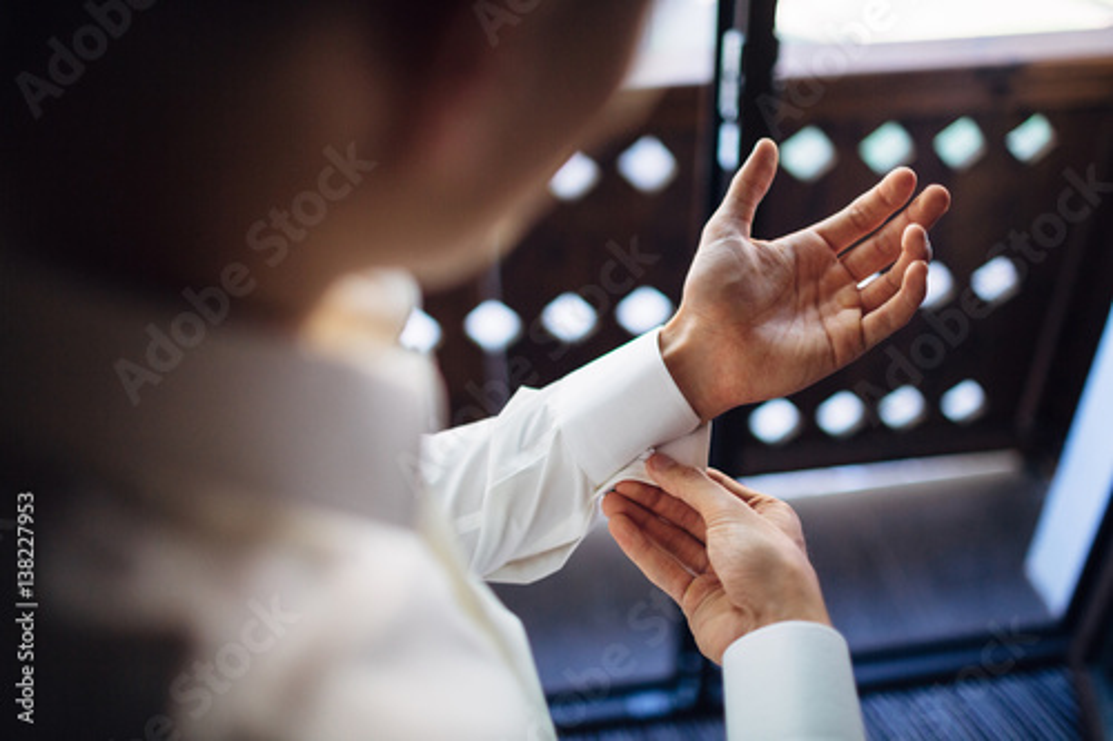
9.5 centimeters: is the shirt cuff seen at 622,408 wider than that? No.
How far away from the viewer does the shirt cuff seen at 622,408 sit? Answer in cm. Roughly 57.9 centimeters.
